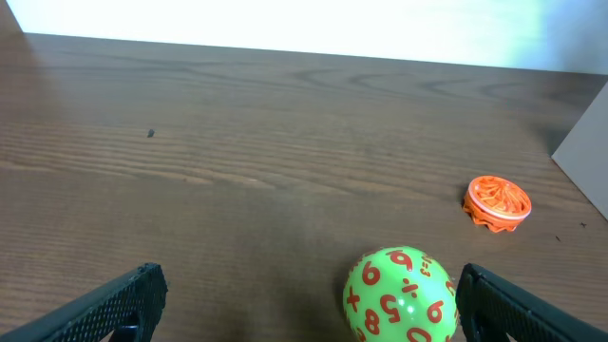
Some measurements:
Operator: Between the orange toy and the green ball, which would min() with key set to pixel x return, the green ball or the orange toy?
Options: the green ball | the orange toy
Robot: the green ball
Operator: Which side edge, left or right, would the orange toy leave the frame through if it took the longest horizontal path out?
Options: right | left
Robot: left
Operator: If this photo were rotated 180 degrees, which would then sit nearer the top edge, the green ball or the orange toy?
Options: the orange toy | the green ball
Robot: the green ball
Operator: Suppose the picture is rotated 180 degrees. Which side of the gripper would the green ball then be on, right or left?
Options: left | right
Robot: left
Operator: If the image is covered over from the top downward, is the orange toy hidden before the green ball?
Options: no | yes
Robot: yes
